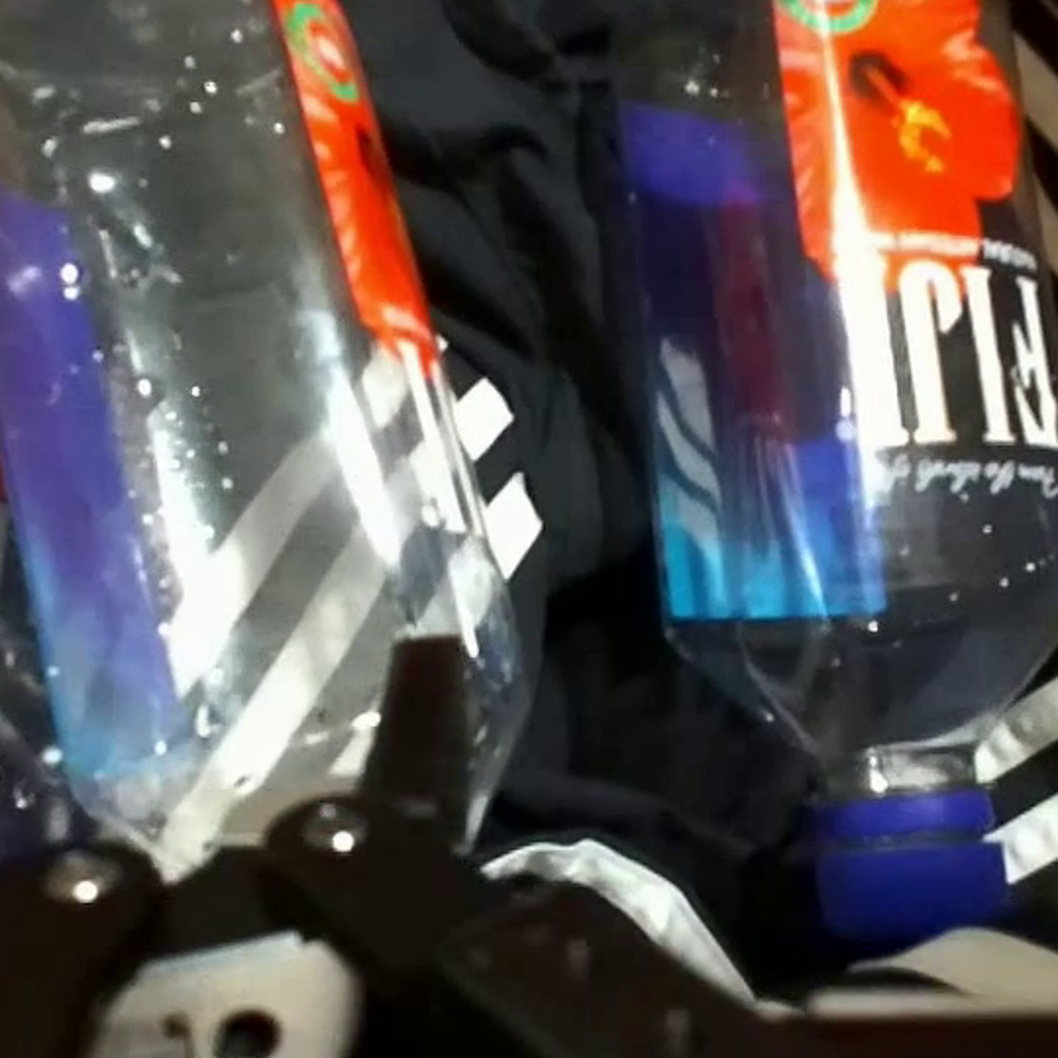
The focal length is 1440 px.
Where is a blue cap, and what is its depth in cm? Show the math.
Location: (905, 854)
Opposite edges: (815, 879), (1001, 859)
Size in pixels = sqrt((1001 - 815)**2 + (879 - 859)**2) = 187 px
Real size ~ 3.0 cm
Distance from the camera = focal length * real size / size in pixels = 1440 * 3.0 / 187 = 23.1 cm
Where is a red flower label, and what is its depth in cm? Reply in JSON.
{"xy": [905, 138], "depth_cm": 23.1}
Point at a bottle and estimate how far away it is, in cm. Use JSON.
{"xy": [862, 419], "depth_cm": 22.0}
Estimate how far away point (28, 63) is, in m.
0.20
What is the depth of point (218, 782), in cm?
18.8
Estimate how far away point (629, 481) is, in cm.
27.5
